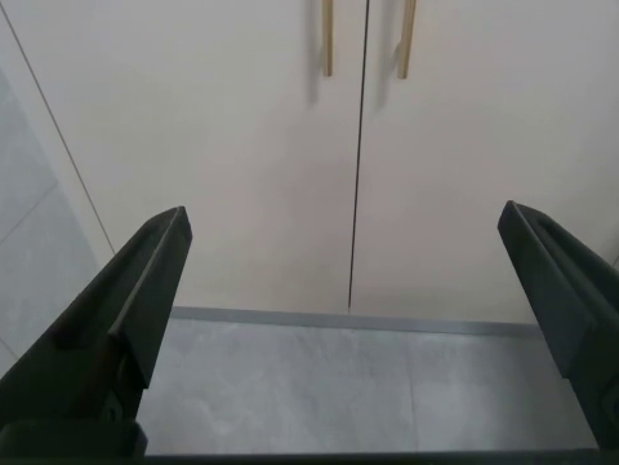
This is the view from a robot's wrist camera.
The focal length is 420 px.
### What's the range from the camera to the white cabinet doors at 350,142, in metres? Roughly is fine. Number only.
0.52

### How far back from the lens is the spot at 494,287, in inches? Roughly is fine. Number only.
27

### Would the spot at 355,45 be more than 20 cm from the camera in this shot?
Yes

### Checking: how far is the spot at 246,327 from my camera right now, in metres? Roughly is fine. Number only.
0.90

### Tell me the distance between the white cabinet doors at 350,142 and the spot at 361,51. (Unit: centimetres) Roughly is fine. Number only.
11

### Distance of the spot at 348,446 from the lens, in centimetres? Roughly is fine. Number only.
71

